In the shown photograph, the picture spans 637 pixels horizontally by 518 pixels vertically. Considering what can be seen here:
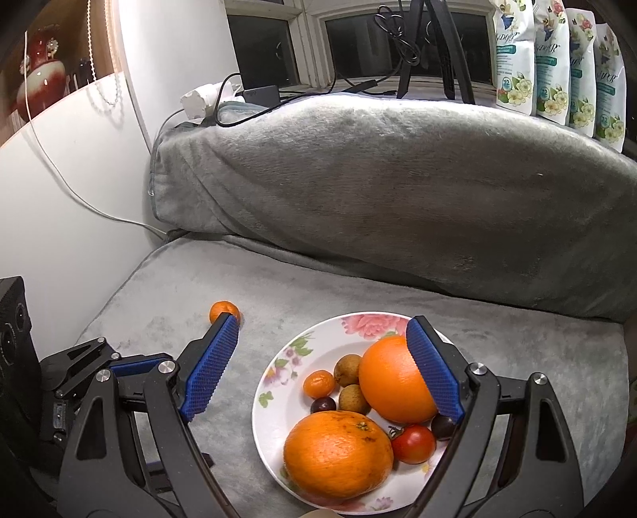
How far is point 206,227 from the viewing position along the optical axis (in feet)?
1.318

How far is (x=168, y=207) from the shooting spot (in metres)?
0.386

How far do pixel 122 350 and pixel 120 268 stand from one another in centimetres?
19.9

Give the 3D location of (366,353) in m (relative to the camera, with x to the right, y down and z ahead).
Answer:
(0.035, 0.079, 0.175)

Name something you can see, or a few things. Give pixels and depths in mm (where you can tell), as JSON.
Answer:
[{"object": "loose mandarin", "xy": [224, 310]}, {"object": "white wall", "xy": [52, 191]}, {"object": "floral white plate", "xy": [275, 383], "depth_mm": 187}, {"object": "power strip", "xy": [199, 100], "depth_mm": 281}, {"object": "big grey cushion", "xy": [398, 191], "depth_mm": 198}, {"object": "small mandarin", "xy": [319, 383], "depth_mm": 183}]

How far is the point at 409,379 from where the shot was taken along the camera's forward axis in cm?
13.7

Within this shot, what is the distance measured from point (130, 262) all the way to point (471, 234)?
22.29 inches

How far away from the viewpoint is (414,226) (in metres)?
0.213

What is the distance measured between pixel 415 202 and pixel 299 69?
3.013 feet

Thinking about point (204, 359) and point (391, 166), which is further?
point (391, 166)

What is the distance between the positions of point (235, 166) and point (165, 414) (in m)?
0.275

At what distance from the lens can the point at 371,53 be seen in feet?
2.353

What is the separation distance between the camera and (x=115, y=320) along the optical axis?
29.9 centimetres

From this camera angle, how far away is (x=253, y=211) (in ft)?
1.013

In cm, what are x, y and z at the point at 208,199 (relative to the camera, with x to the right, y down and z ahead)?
(-18.5, -8.6, 36.9)

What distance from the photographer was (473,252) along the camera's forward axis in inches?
7.95

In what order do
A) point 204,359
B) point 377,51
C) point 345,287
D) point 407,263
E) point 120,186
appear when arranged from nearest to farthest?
1. point 204,359
2. point 407,263
3. point 345,287
4. point 120,186
5. point 377,51

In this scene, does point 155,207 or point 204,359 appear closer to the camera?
point 204,359
